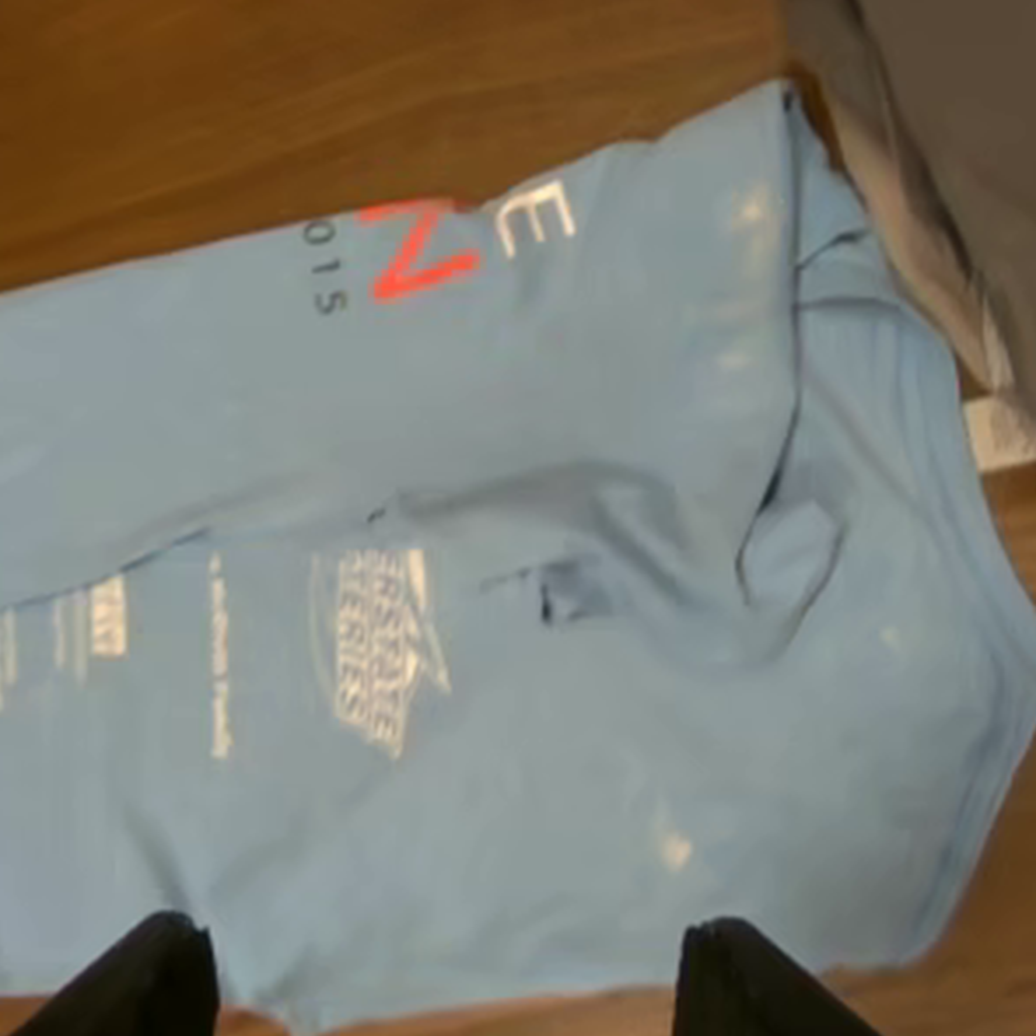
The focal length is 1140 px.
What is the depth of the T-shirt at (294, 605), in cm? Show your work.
True size ≈ 34.8 cm
Edge pixels: (251, 239), (344, 1021)
Apparent size = √((344 − 251)² + (1021 − 239)²) = 788 px
Depth = focal length × true size ÷ apparent size = 1140 × 34.8 ÷ 788 = 50.3 cm
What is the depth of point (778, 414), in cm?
44.3
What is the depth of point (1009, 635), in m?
0.412
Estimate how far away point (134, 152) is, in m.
0.546
